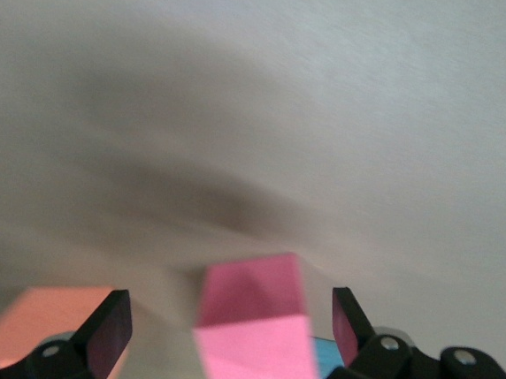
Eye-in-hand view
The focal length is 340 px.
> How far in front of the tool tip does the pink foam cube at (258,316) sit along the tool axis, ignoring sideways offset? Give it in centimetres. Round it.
Still 1cm.
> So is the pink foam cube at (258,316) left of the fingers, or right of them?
Should be right.
